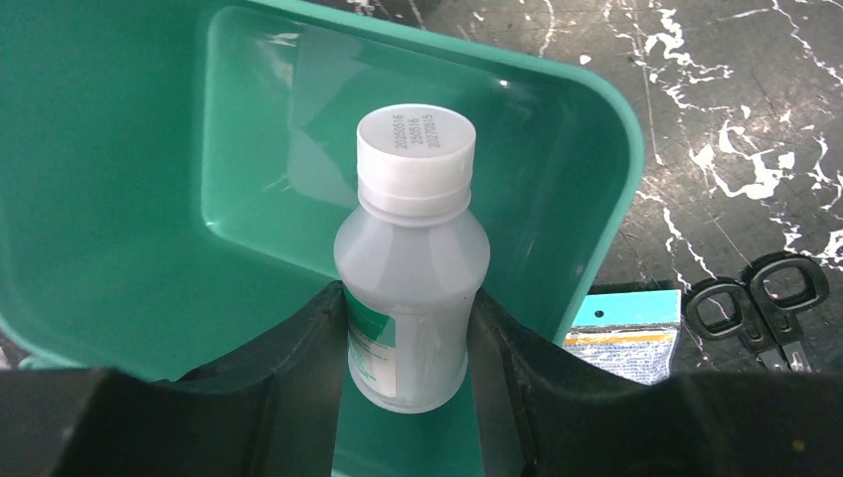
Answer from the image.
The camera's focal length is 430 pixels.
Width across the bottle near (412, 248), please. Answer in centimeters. 4.2 cm wide.
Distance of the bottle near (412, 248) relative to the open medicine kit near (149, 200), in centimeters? About 20.3 cm apart.
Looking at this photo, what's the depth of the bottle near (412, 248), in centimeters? Approximately 10.6 cm.
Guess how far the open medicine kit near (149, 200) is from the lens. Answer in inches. Close to 9.5 in.
